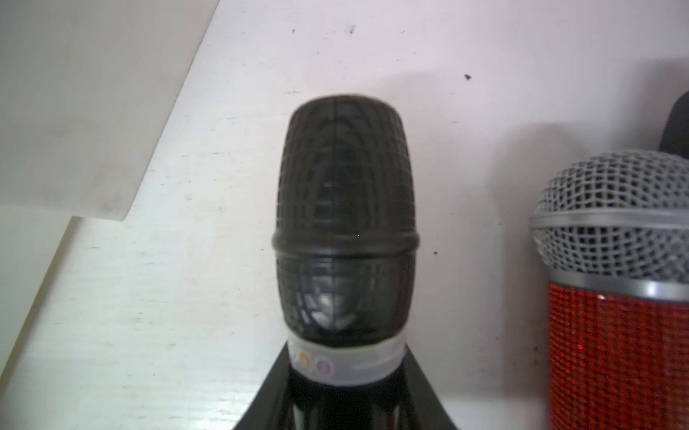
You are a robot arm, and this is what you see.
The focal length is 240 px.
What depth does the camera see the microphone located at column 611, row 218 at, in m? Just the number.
0.076
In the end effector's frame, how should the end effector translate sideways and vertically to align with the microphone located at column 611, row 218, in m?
0.083 right; 0.053 up
